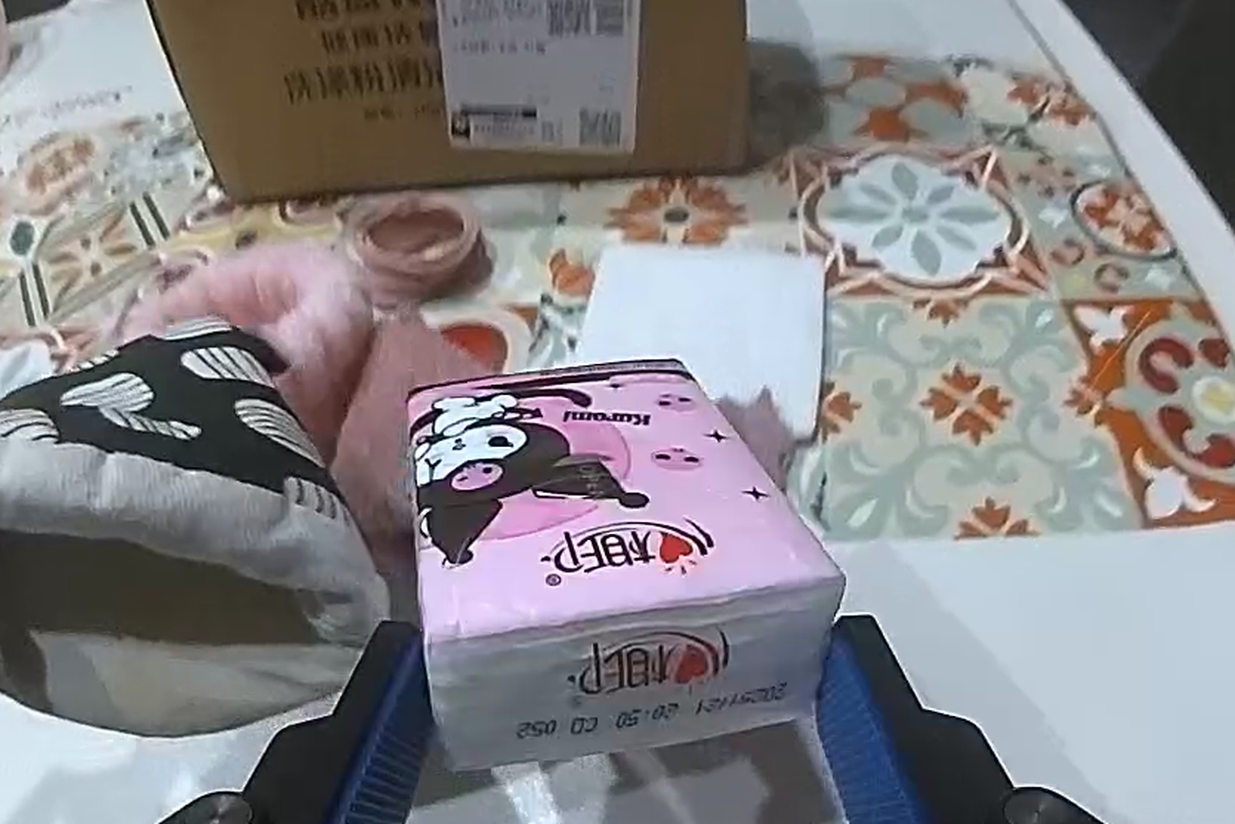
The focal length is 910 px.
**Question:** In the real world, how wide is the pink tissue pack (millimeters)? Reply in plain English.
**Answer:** Probably around 49 mm.

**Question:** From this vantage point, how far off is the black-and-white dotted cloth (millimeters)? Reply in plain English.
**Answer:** Its depth is about 125 mm.

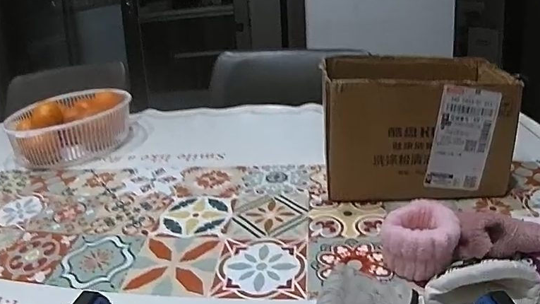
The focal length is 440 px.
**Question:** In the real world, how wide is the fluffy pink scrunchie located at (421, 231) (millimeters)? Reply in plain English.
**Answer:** Probably around 68 mm.

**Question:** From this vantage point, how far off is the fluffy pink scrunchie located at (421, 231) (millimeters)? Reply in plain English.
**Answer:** Its depth is about 369 mm.

